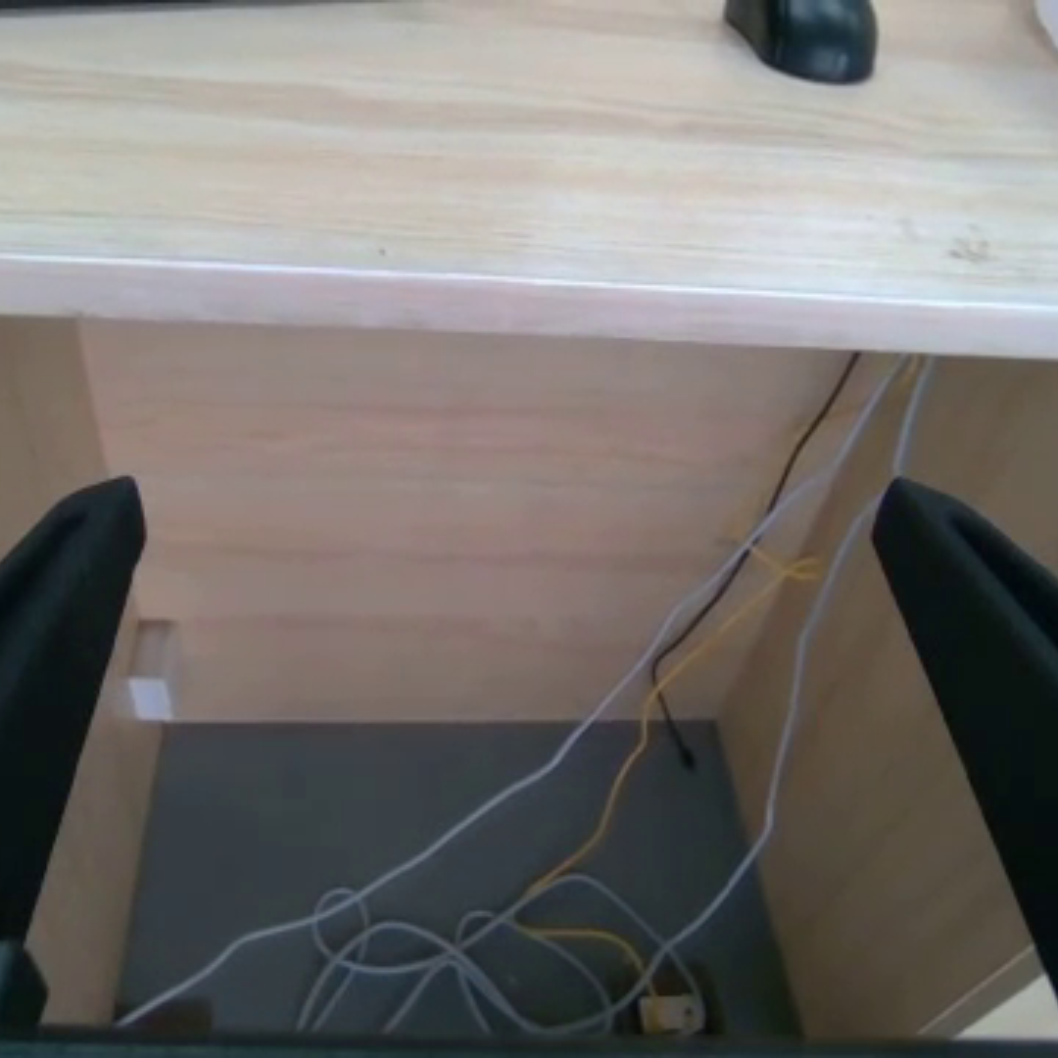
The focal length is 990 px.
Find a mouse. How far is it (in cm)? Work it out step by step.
Position in the image: (815, 48)
Edge pixels: (747, 42), (874, 42)
Apparent size = 874 - 747 = 127 px
True size ≈ 5.3 cm
Depth = focal length * true size / apparent size = 990 * 5.3 / 127 = 41.3 cm
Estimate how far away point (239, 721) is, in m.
1.262
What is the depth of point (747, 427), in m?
0.974
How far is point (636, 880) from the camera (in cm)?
119.0
